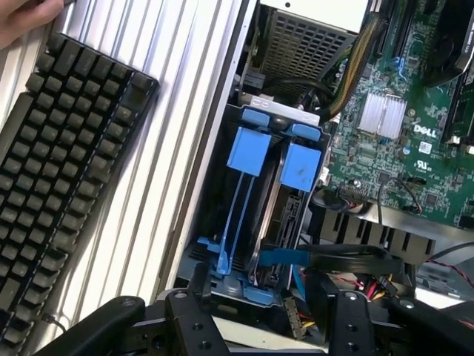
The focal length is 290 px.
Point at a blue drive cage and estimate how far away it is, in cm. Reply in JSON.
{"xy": [239, 216], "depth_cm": 21.9}
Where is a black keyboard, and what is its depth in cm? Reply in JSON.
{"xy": [68, 133], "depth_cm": 30.3}
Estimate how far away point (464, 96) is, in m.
0.31
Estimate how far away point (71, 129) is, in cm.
30.7
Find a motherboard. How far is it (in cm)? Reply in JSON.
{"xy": [426, 155], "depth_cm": 32.3}
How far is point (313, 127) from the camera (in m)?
0.18
